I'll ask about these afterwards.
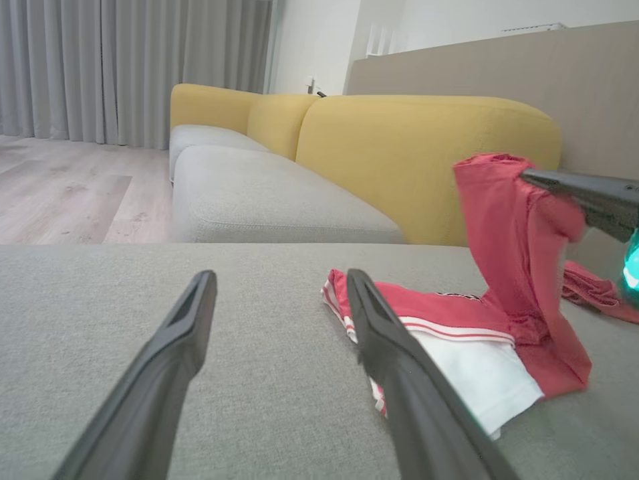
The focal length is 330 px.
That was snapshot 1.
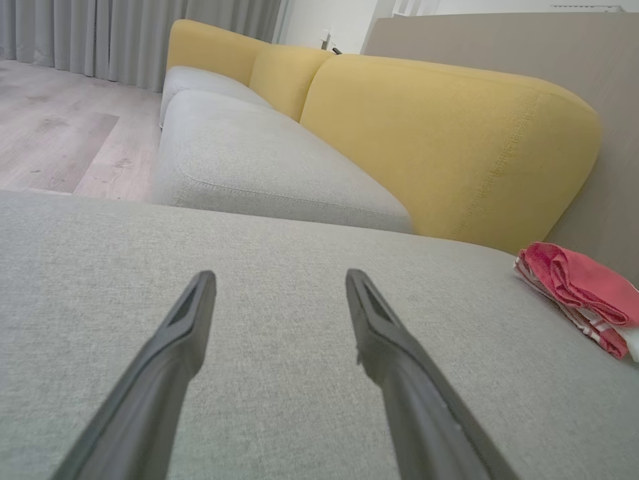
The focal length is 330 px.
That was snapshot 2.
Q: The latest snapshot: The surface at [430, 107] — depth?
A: about 0.86 metres
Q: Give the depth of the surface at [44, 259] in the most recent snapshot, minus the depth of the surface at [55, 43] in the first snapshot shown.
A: -2.46 metres
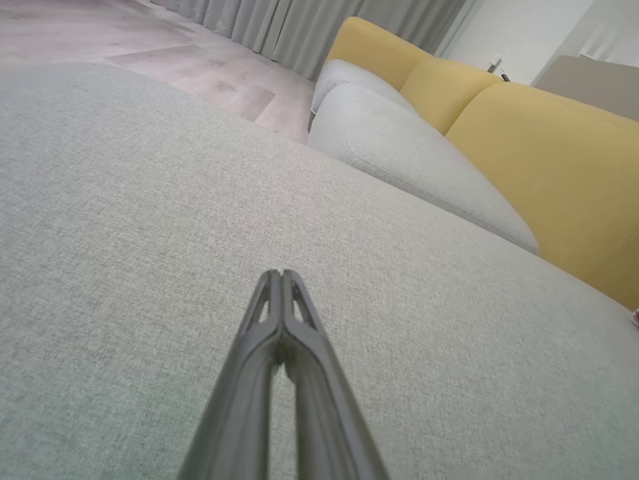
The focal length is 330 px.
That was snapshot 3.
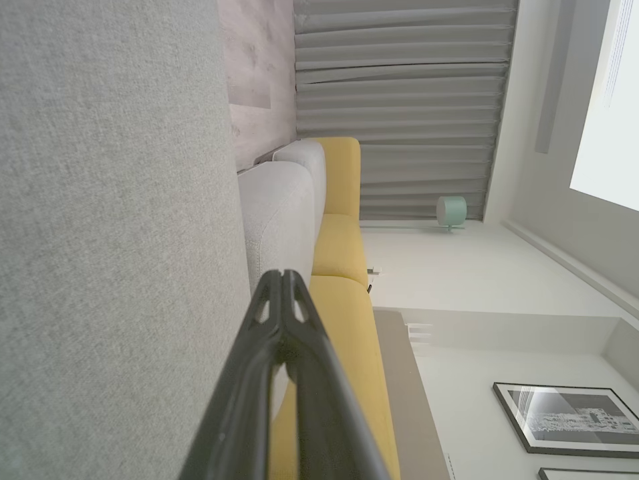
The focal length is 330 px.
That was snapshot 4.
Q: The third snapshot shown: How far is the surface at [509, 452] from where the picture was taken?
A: about 0.19 metres
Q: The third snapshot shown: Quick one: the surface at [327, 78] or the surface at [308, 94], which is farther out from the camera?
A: the surface at [308, 94]
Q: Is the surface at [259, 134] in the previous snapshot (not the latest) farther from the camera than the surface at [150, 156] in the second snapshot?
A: no
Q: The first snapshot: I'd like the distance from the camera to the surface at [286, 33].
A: about 2.90 metres
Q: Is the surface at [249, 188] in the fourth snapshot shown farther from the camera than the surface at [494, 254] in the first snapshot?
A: yes
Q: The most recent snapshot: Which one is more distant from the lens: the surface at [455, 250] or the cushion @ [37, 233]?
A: the surface at [455, 250]
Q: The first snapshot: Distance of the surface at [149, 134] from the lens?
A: about 3.24 metres
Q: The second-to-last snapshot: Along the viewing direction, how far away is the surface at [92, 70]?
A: about 0.34 metres
